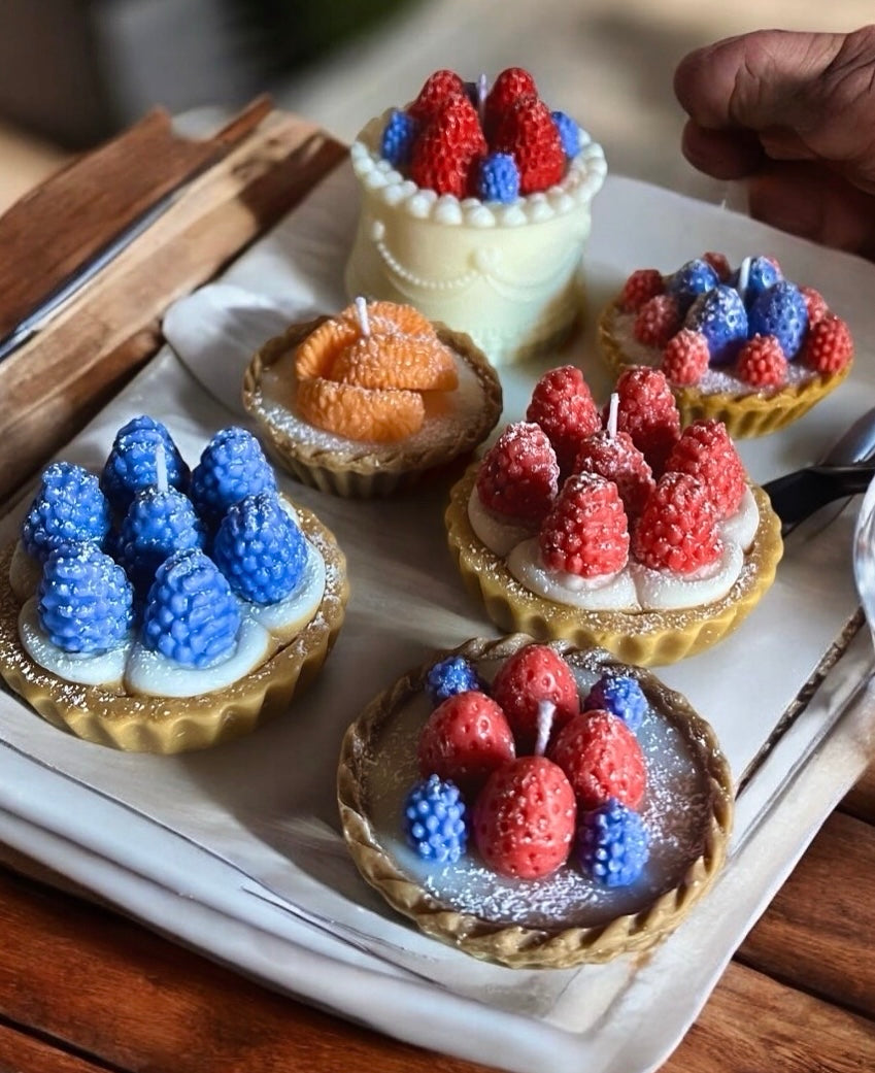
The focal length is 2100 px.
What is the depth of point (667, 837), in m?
0.431
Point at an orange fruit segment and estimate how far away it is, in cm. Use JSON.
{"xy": [397, 364], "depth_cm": 51.9}
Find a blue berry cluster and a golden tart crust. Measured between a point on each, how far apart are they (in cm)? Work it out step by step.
Blue berry cluster: at (161, 544), depth ~ 46.0 cm
Golden tart crust: at (557, 931), depth ~ 41.7 cm
Offset in the image plane ~ 11.4 cm
Depth offset = 46.0 - 41.7 = 4.3 cm
Distance = sqrt(offset in the image plane**2 + depth offset**2) = sqrt(11.4**2 + 4.3**2) = 12.2 cm
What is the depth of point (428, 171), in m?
0.556
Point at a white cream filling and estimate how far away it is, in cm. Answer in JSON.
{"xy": [166, 670], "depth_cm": 45.3}
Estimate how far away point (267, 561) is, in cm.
45.7
